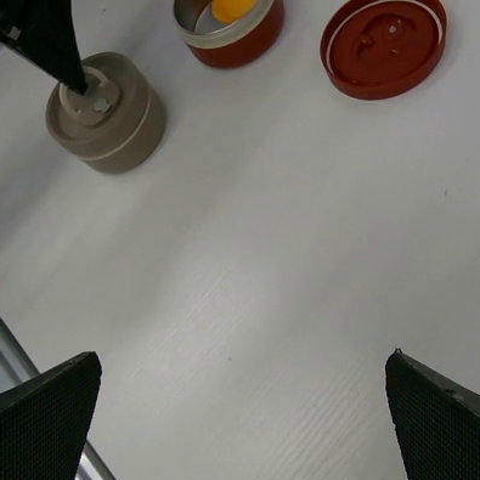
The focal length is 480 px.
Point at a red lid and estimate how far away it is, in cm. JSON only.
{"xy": [382, 45], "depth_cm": 45.9}
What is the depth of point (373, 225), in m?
0.419
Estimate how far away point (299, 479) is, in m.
0.385
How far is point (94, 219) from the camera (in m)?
0.538
